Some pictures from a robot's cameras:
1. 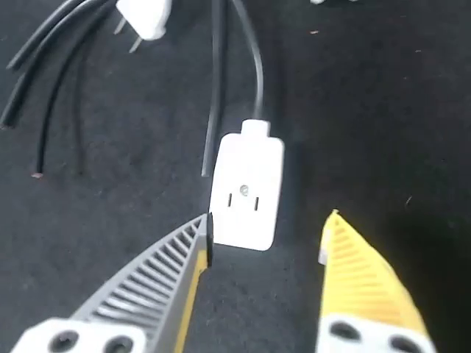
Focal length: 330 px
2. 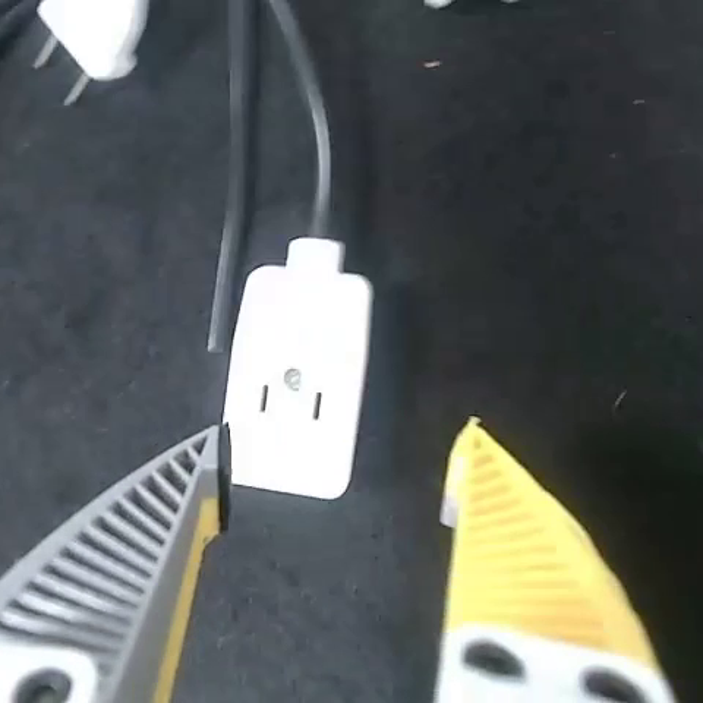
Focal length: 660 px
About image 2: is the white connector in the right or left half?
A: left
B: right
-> A
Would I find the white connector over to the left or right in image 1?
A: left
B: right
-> A
